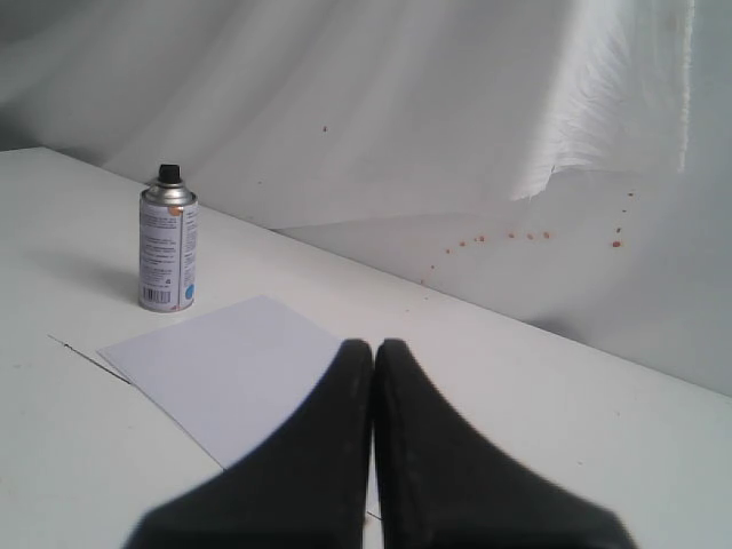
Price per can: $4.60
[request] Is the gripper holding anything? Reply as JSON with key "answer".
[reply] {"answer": "no"}
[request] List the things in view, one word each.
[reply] can, paper, table, sheeting, gripper
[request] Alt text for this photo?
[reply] A can with a black cap stands beside a sheet of paper on a white surface, with a dark gripper in front.
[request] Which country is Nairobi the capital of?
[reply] Kenya
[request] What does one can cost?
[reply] One can costs $4.60.
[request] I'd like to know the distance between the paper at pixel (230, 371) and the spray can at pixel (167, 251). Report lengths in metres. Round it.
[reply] 0.15 metres.
